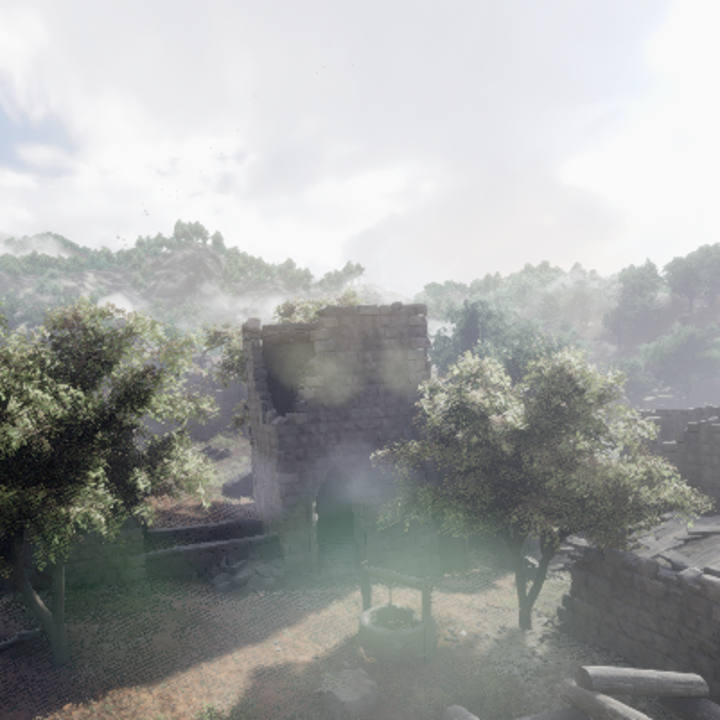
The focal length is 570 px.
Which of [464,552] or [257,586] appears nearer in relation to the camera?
[257,586]

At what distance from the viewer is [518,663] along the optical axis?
13401mm

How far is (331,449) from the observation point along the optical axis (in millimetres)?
20429

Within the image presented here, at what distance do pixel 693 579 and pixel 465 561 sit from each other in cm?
1209

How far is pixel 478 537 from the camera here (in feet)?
88.2

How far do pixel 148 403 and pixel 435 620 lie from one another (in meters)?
8.90

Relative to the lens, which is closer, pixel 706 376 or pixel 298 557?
pixel 298 557

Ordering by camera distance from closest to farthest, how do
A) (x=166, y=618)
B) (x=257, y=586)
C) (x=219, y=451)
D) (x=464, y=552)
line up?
(x=166, y=618), (x=257, y=586), (x=464, y=552), (x=219, y=451)

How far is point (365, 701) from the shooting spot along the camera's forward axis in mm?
11496

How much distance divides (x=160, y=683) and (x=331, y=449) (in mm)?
10075

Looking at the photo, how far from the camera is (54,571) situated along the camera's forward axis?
40.7 ft

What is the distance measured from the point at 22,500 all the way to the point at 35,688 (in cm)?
474

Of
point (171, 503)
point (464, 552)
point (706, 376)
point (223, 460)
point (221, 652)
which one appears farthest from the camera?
point (706, 376)

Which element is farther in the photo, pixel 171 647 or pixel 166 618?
pixel 166 618

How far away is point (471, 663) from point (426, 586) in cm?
216

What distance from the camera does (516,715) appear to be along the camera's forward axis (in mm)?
11844

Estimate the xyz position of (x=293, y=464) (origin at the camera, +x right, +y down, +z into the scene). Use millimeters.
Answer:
(-2390, 3800, 19905)

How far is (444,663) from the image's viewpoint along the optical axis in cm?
1352

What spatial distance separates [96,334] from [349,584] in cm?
1108

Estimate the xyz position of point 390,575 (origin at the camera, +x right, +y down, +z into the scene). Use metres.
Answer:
(0.76, 5.65, 14.36)

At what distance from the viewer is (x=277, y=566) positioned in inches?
772

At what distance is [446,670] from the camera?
524 inches

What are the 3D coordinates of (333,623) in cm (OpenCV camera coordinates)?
(-77, 739, 1517)
